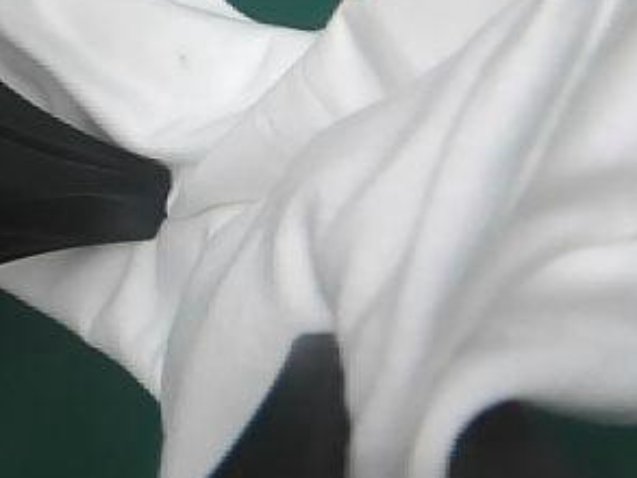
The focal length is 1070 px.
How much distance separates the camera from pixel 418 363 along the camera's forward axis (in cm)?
10.7

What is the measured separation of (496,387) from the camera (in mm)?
105

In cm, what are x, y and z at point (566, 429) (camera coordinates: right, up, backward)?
(6.1, -4.6, -26.8)

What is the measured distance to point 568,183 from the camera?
0.117 meters

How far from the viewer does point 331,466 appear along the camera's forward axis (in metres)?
0.092

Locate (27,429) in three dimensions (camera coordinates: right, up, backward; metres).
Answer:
(-0.098, -0.063, -0.380)

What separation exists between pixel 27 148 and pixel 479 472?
218 mm

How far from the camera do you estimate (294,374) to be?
10.8cm

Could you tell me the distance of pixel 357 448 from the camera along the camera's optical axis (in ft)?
0.340

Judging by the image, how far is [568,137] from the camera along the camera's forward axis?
117 mm

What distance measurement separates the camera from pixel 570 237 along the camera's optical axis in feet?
0.384

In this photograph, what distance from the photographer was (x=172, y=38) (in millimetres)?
343

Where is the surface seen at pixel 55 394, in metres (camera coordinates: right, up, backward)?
(-0.087, -0.051, -0.372)
